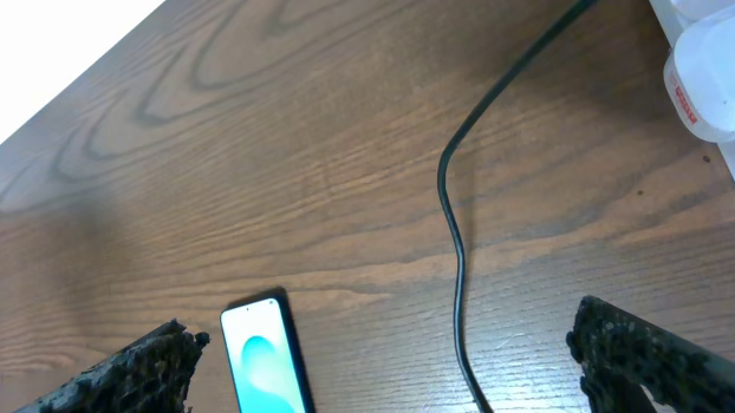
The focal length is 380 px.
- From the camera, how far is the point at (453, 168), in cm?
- 25.8 cm.
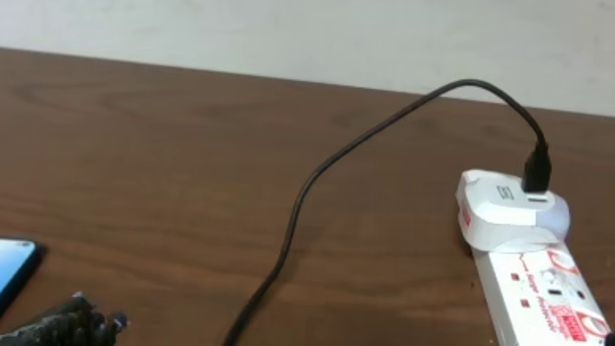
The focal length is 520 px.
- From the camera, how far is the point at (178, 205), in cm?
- 41.2 cm.
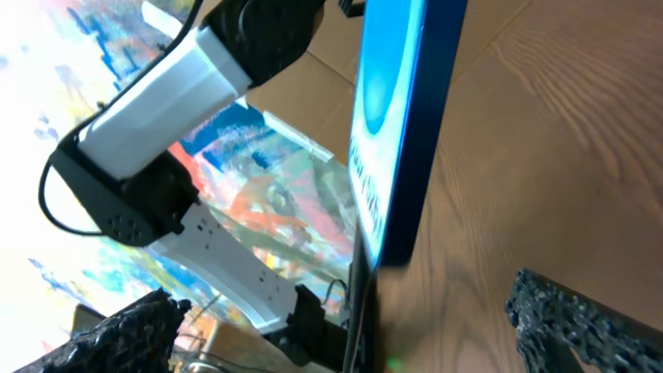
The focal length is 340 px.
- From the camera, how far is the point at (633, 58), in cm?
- 40.0 cm.
